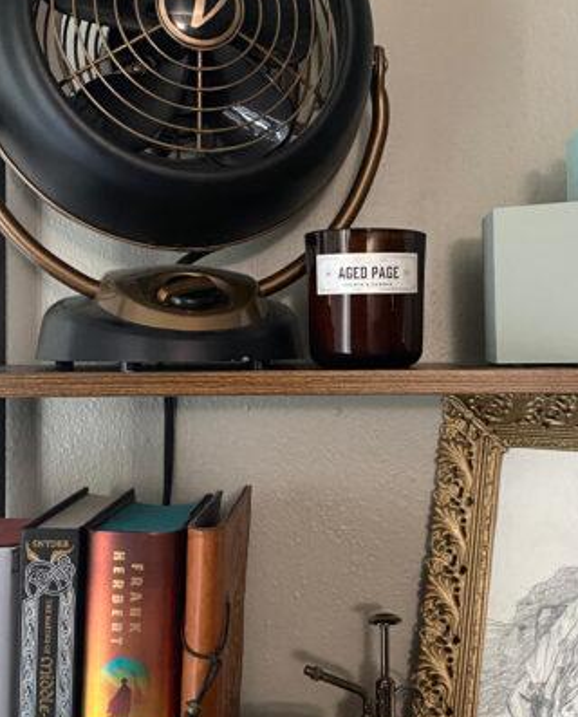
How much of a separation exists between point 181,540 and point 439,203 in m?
0.40

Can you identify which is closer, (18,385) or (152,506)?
(18,385)

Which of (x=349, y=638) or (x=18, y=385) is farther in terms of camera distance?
(x=349, y=638)

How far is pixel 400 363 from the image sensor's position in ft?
2.64

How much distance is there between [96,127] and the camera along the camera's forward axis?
0.82 meters

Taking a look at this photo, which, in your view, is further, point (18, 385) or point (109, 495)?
point (109, 495)

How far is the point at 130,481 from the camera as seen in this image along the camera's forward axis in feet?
3.37

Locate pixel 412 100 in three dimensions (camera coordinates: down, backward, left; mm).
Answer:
(-238, -1001, -114)

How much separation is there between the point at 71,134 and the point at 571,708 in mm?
594

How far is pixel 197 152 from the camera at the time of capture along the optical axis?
83 cm

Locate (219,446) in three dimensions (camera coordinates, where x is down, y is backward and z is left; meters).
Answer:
(0.08, -1.02, 0.06)

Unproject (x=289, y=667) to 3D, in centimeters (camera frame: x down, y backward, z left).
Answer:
(29, -102, 0)

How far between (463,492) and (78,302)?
37 cm

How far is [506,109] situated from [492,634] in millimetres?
472

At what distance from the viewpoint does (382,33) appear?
1.01 meters

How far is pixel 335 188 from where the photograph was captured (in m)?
1.00

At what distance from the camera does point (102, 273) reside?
1.03m

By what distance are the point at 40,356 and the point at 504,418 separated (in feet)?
1.28

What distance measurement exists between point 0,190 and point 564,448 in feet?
1.80

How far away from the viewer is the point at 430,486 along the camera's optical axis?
1008 millimetres

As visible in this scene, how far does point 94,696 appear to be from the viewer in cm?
80
